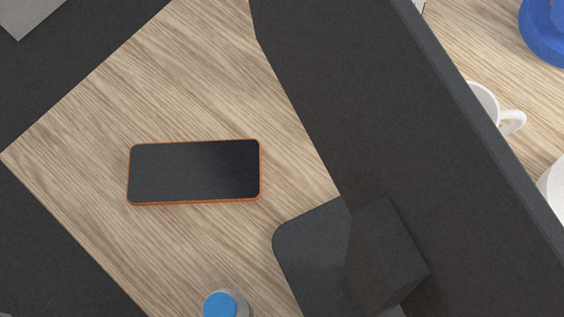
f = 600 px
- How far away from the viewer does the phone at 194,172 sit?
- 27.3 inches
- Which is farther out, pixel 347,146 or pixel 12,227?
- Pixel 12,227
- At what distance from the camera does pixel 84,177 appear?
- 27.9 inches
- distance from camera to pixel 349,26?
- 12.0 inches
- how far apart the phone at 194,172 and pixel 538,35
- 17.0 inches
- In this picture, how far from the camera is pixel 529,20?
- 27.7 inches
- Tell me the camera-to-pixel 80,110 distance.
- 29.1 inches
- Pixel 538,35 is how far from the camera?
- 27.4 inches
